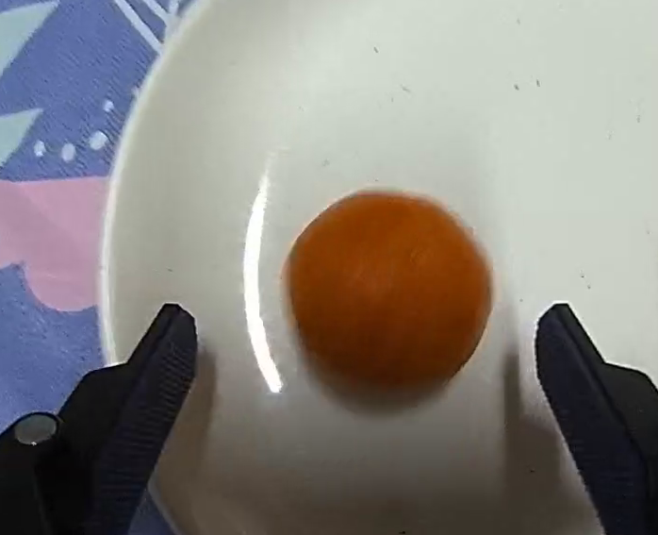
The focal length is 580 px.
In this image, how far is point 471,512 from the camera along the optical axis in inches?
5.53

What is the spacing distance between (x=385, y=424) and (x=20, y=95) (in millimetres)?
175

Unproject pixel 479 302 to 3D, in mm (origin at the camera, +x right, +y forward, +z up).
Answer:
(33, 126, -8)

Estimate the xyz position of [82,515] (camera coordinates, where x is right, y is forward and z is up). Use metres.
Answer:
(-0.034, 0.070, -0.035)

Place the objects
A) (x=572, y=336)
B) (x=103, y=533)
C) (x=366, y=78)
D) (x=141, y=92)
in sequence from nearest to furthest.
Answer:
(x=103, y=533) < (x=572, y=336) < (x=141, y=92) < (x=366, y=78)

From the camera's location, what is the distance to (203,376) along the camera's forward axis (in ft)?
0.472

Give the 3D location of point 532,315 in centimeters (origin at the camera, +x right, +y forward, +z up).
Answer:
(5.5, 15.1, -1.4)

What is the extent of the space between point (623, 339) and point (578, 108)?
0.071m

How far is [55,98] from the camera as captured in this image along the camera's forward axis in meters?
0.190

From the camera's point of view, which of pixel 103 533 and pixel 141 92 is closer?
pixel 103 533

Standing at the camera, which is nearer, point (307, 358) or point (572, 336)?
point (572, 336)

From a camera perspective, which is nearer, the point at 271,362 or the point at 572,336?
the point at 572,336

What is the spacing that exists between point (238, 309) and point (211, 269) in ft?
0.042

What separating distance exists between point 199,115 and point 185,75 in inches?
0.47

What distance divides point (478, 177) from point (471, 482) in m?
0.085

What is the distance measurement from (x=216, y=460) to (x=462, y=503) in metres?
0.063

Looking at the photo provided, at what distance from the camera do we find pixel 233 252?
6.14 inches

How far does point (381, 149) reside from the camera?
0.164 meters

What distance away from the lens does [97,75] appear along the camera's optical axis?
0.191 meters

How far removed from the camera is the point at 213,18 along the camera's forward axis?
14.9 cm

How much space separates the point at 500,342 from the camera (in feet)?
0.492

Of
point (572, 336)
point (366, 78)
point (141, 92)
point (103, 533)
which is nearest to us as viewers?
point (103, 533)

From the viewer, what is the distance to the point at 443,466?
144mm
